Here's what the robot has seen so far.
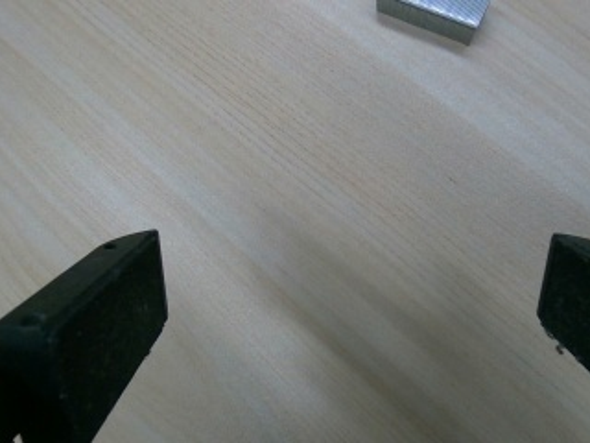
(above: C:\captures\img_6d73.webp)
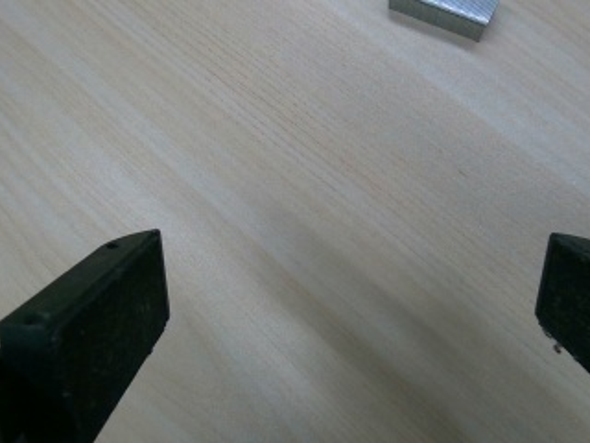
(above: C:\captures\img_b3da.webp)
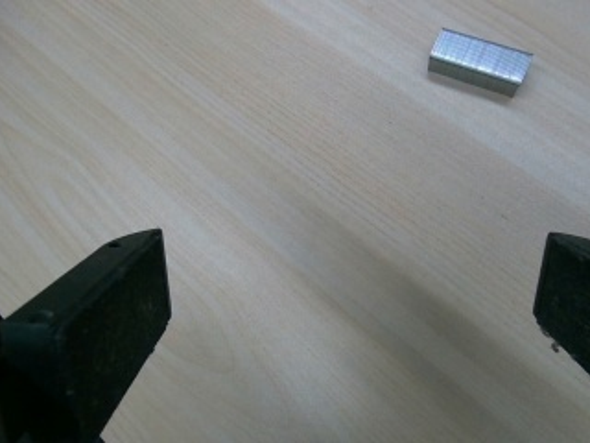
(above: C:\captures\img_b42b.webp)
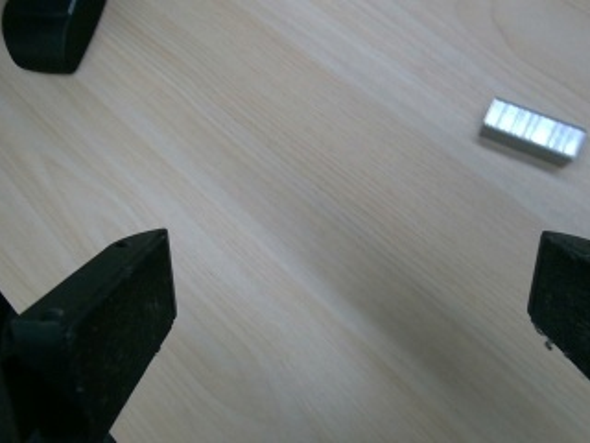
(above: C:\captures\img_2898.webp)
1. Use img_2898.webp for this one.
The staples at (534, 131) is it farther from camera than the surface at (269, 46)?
Nope
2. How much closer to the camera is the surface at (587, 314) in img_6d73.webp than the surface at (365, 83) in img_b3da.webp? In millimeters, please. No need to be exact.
64mm
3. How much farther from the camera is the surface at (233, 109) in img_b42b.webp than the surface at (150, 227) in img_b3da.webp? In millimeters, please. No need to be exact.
25mm
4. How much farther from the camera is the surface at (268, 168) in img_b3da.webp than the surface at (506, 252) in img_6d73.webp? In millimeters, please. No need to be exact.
22mm
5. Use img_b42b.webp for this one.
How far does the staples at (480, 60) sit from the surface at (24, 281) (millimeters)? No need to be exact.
219mm
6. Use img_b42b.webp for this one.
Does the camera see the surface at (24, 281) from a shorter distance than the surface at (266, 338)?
Nope
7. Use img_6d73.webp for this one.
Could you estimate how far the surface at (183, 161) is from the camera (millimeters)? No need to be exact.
147mm
